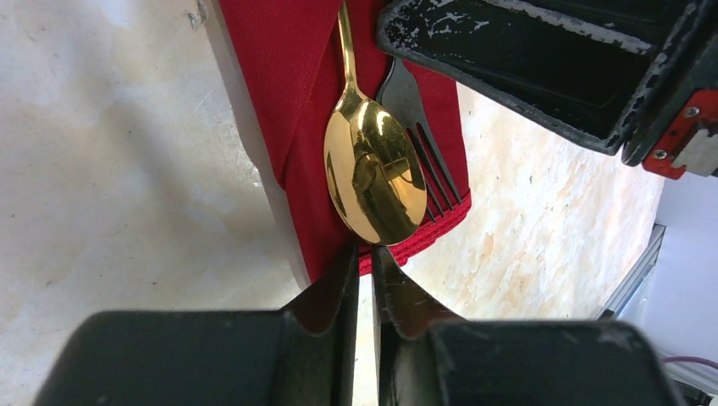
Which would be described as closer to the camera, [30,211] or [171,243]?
[30,211]

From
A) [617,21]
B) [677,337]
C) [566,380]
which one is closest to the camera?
[566,380]

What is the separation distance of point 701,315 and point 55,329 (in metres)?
0.882

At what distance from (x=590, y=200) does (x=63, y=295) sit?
0.383 m

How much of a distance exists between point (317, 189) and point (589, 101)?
0.275 feet

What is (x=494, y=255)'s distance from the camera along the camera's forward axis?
0.815ft

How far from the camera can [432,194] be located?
157 mm

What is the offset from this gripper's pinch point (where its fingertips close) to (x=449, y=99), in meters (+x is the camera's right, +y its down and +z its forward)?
(0.036, -0.063, 0.006)

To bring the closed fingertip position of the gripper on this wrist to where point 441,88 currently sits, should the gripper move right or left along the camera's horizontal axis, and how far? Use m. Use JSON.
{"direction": "right", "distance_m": 0.032}

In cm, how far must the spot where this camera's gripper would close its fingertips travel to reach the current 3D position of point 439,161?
5.0

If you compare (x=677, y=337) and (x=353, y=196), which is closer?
(x=353, y=196)

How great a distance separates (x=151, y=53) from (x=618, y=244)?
20.91 inches

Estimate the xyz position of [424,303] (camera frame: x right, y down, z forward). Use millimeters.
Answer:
(14, 23, 85)

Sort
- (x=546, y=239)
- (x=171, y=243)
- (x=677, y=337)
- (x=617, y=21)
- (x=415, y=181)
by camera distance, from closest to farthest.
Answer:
(x=617, y=21), (x=171, y=243), (x=415, y=181), (x=546, y=239), (x=677, y=337)

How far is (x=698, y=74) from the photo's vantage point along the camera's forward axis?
6.8cm

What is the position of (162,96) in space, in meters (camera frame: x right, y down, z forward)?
(-0.055, -0.029, 0.097)

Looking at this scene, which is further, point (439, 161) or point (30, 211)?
point (439, 161)

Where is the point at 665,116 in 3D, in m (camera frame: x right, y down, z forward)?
(0.061, -0.018, 0.074)

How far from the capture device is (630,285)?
1.869ft

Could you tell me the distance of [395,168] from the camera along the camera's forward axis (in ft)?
0.422

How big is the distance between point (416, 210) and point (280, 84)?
0.063 metres

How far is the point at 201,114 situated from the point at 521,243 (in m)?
0.240

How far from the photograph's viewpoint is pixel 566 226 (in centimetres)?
32.2

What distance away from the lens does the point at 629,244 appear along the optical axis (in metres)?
0.500

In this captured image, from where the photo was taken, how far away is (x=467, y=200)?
0.577 feet

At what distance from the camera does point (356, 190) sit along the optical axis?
127 mm

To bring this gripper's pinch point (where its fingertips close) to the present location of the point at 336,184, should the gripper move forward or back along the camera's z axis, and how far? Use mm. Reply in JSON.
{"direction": "back", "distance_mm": 23}
